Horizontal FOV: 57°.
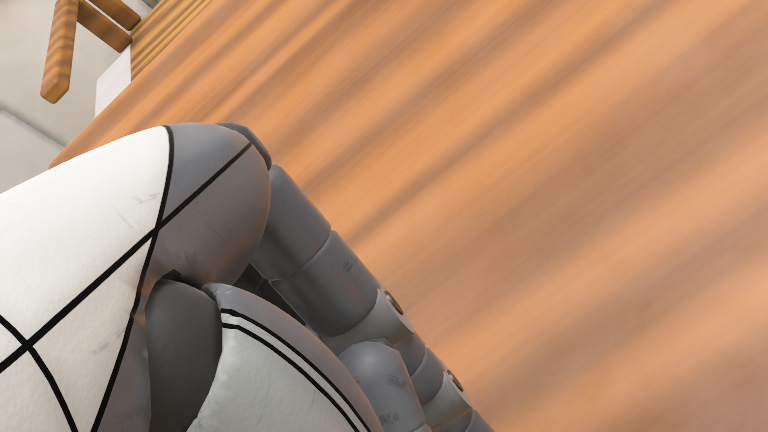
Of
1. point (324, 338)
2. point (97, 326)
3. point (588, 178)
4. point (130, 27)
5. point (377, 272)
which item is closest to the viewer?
point (97, 326)

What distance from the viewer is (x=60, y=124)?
8.791ft

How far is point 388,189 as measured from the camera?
1.033ft

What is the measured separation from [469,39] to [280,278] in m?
0.22

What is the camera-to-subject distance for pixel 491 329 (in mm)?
243

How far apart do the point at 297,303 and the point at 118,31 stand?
1.50 metres

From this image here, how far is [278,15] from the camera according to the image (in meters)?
0.48

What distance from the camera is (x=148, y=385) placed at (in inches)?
3.05

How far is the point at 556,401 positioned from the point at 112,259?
16.6 centimetres

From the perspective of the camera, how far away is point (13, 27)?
7.921ft

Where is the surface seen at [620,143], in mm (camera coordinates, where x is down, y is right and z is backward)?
(-25, 83, -248)

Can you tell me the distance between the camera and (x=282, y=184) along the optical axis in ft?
0.47

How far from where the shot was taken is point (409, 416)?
0.14 meters

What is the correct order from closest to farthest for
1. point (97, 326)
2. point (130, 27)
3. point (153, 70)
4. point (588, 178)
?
point (97, 326)
point (588, 178)
point (153, 70)
point (130, 27)

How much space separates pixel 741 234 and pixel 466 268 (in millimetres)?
94

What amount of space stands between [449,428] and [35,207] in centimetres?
11.6

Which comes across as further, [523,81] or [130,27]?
[130,27]

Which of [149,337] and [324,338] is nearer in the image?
[149,337]

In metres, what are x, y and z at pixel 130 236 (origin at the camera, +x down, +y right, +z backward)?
(0.002, -0.031, -0.086)

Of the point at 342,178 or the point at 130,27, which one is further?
the point at 130,27

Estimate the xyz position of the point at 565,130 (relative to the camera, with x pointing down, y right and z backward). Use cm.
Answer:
(-3.2, 6.9, -26.7)

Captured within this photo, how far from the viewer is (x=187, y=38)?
0.57 m

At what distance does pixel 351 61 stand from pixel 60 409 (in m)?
0.34
